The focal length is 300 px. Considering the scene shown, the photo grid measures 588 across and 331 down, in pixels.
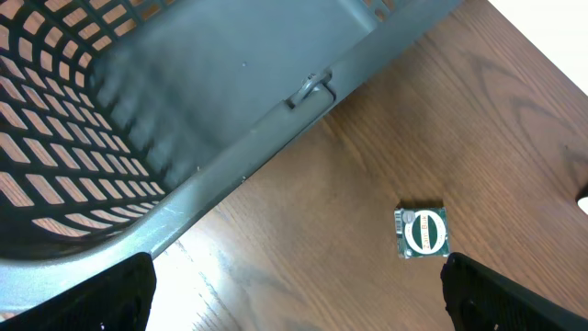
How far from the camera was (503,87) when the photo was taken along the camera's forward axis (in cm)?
45.6

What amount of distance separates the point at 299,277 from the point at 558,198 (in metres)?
0.398

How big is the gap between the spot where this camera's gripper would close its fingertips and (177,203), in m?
0.089

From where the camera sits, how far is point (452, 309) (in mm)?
88

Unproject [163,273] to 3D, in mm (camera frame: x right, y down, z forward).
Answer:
(-165, 134, 371)

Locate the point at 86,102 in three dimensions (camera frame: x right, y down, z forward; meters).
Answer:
(-0.263, -0.080, 0.371)

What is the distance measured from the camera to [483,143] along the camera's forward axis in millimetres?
438

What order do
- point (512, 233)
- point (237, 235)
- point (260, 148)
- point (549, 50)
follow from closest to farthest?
point (260, 148) < point (237, 235) < point (512, 233) < point (549, 50)

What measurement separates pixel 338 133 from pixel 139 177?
0.855ft

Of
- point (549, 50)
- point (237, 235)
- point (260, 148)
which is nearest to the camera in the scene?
point (260, 148)

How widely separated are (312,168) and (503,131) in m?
0.297

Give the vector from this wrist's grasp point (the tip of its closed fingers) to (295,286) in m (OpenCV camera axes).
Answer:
(0.000, 0.121, 0.287)

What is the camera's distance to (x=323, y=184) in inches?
15.97

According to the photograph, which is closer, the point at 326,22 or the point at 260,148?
the point at 260,148

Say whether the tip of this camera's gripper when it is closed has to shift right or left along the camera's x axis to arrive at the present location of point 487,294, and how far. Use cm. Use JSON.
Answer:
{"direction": "right", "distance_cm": 4.7}

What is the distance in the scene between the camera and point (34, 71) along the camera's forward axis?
304mm

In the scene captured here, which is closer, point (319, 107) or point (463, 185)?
point (319, 107)

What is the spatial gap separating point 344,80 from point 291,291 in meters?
0.292

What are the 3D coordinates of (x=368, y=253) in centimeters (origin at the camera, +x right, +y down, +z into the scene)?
(9.7, 11.6, 39.7)

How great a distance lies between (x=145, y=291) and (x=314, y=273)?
318 mm

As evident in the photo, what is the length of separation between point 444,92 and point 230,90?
31.4 cm

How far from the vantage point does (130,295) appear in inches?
3.40

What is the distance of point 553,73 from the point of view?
1.540ft

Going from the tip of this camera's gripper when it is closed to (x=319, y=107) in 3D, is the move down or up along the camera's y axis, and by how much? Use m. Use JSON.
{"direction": "up", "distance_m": 0.069}

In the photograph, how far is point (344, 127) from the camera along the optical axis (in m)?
0.420

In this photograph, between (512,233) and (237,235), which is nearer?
(237,235)

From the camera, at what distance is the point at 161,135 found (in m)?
0.387
